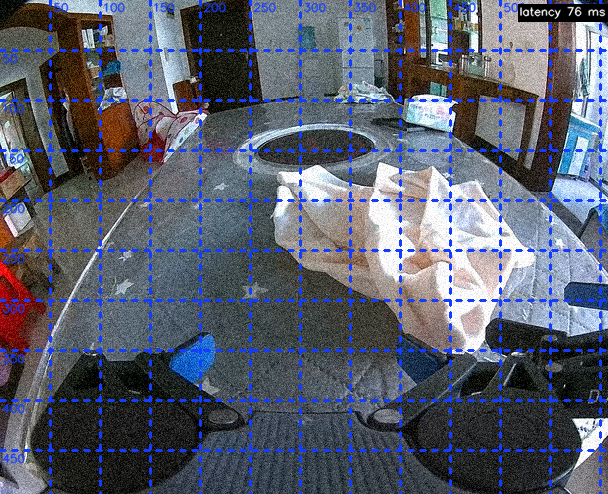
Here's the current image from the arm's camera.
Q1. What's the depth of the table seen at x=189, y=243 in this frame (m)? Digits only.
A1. 0.314

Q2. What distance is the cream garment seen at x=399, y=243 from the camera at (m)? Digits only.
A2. 0.194

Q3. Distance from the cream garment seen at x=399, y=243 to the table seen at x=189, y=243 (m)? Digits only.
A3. 0.237

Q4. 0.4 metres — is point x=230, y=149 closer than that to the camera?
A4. No.

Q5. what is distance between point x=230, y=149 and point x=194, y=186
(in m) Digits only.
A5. 0.176

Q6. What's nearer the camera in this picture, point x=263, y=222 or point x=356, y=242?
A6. point x=356, y=242

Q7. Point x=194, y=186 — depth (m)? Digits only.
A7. 0.438

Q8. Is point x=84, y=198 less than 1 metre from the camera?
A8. No.

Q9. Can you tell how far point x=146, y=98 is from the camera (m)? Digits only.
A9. 2.735

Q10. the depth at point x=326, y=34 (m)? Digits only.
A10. 3.112

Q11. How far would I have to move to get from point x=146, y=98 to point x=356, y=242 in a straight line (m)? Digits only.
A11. 3.921

